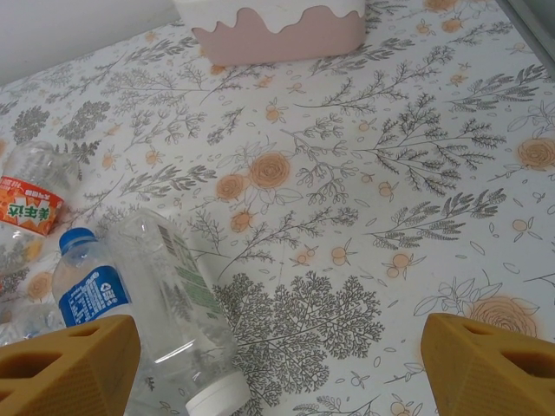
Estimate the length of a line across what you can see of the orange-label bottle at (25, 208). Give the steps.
Actual size ≈ 4.1 cm
Edge pixels: (19, 226), (33, 185)
Size in the image = sqrt((33 - 19)^2 + (226 - 185)^2) = 43 px
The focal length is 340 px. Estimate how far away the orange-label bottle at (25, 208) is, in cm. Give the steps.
Distance from the camera = focal length * actual size / size in the image = 340 * 4.1 / 43 = 32.4 cm
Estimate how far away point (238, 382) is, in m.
0.219
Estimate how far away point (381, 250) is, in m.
0.268
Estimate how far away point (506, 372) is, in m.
0.063
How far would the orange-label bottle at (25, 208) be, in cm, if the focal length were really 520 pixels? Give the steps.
Distance from the camera = focal length * actual size / size in the image = 520 * 4.1 / 43 = 49.6 cm
